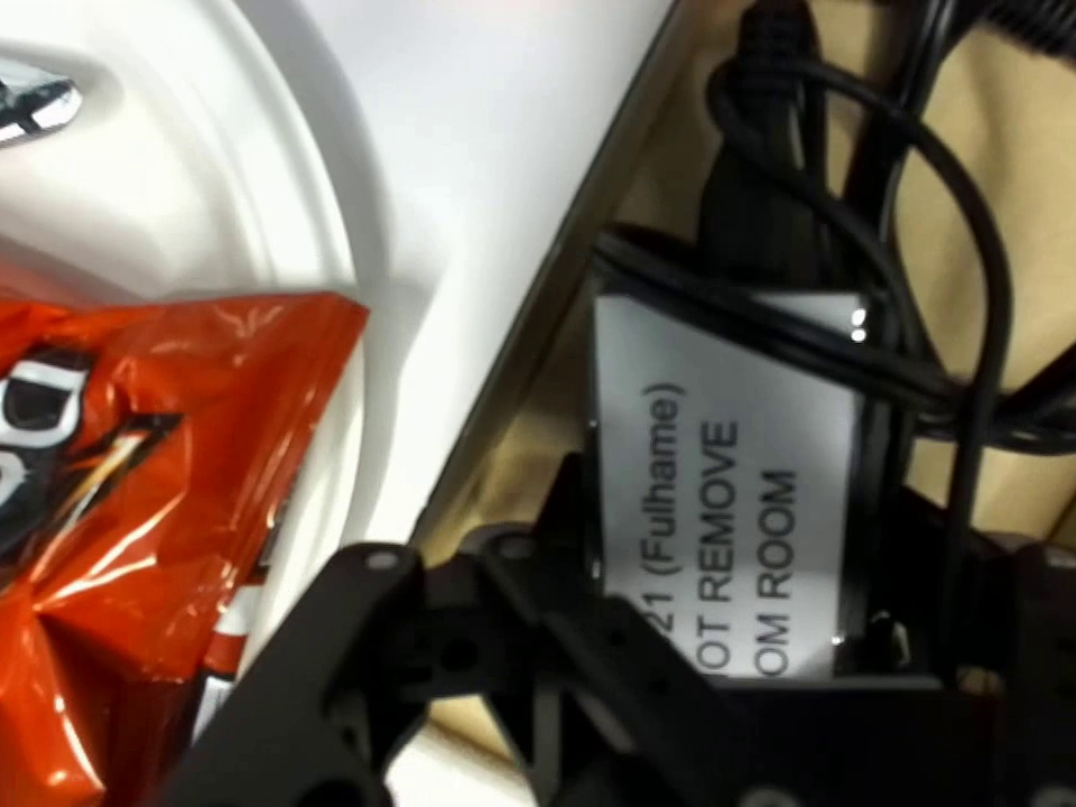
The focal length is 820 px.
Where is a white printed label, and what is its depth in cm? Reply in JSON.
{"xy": [724, 427], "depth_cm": 13.6}
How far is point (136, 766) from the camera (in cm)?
15.0
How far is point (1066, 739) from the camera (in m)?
0.08
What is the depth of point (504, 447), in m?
0.19
